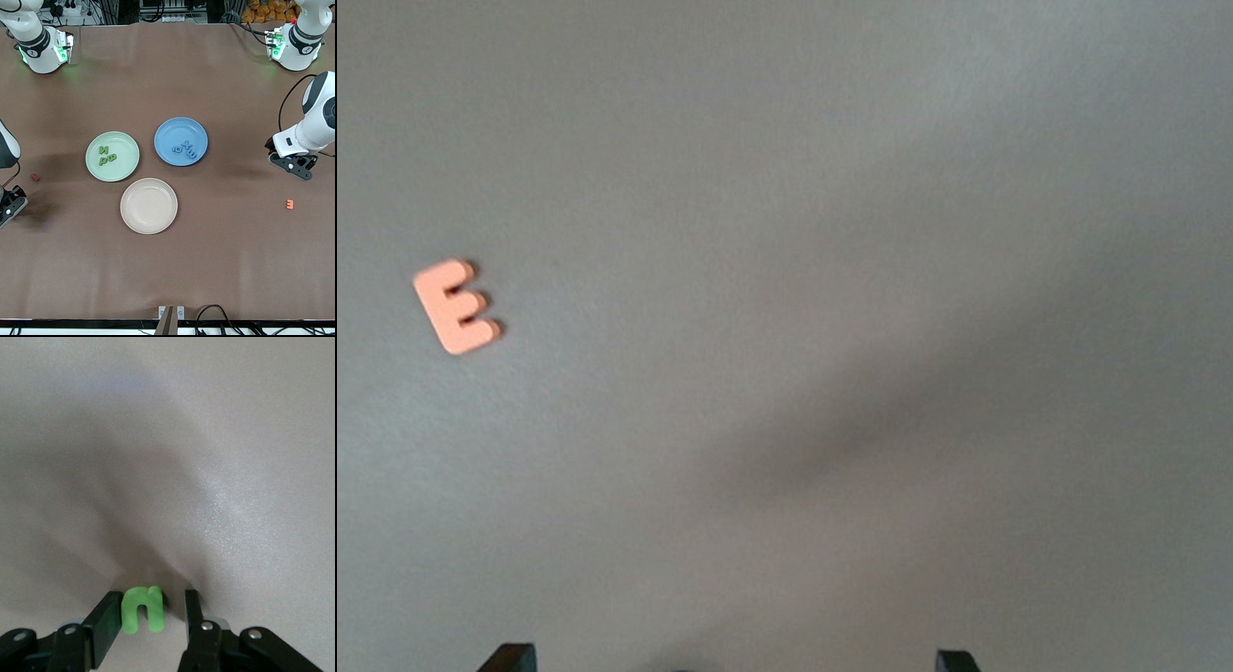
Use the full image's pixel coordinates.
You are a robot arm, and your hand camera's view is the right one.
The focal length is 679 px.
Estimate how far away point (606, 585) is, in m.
0.28
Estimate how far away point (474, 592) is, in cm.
28.1
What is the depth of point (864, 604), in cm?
28.7
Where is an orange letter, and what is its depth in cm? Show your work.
Pixel: (455, 306)
Endpoints: (437, 265), (477, 349)
Span in pixels = sqrt((477 - 437)**2 + (349 - 265)**2) = 93 px
Physical span ~ 3.3 cm
Distance = focal length * physical span / span in pixels = 679 * 3.3 / 93 = 24.1 cm
